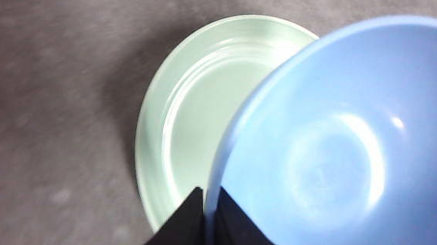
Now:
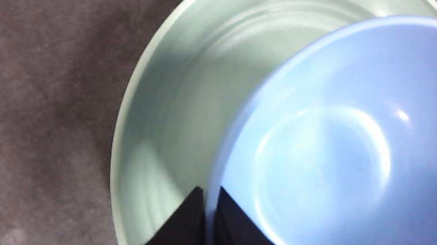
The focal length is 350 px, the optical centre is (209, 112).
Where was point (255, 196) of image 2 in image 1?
hidden
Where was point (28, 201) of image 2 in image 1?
[76, 169]
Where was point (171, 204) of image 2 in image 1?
[171, 174]
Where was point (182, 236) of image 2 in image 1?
on the gripper
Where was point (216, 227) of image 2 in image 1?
on the gripper
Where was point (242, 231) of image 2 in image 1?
on the gripper
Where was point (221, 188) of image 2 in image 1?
on the gripper
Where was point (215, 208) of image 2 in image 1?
on the gripper
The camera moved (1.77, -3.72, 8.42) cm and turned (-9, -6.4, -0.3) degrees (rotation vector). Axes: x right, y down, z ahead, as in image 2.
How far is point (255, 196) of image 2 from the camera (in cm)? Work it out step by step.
Same point in image 1: hidden, so can't triangulate
Estimated depth ≈ 15.7 cm
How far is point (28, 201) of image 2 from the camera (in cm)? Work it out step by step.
Same point in image 1: (76, 169)
Lens distortion: small
With the camera's turn undone = (76, 169) rotated by (9, 6.4, 0.3) degrees = (120, 112)
Disparity in x = 120 - 28 = 92 px
Pixels from centre = 120 - 209 = -89 px
Depth = (focal length * move right - pixels from centre * move ahead) / disparity = (350 * 1.77 - (-89) * 8.42) / 92 = (619.5 - (-749.38)) / 92 = 1368.88 / 92 = 14.9 cm
